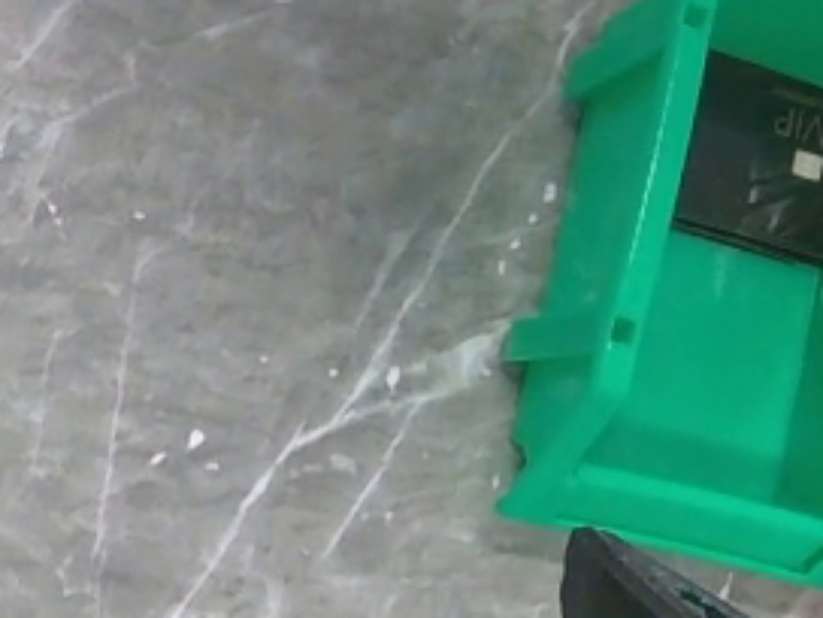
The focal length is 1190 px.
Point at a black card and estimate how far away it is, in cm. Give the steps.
Pixel: (773, 140)
Opposite edges: (751, 246), (788, 78)
Apparent size = √((788 − 751)² + (246 − 78)²) = 172 px
Physical size ≈ 5.9 cm
Distance = focal length × physical size / apparent size = 1190 × 5.9 / 172 = 40.8 cm
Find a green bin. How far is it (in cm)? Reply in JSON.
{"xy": [748, 410], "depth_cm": 41.2}
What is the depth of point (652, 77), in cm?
33.9
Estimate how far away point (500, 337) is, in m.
0.394
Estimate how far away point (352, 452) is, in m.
0.384
